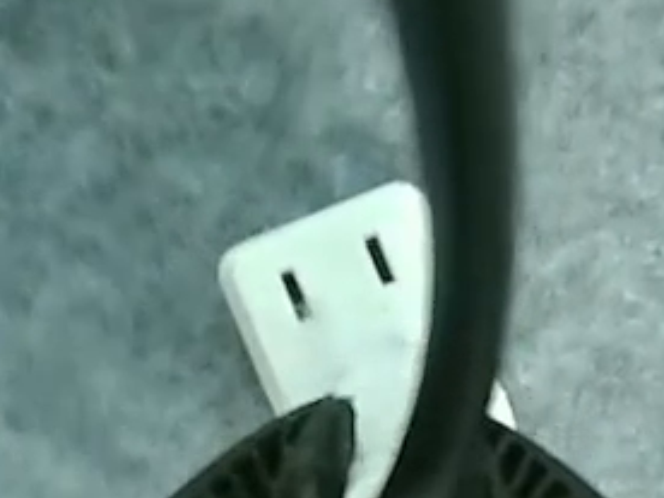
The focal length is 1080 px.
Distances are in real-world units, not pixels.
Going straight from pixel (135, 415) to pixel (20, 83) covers 39 millimetres.
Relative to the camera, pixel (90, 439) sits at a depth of 128 millimetres.
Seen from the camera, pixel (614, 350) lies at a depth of 122 millimetres.
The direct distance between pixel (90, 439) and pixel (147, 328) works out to 15 millimetres.
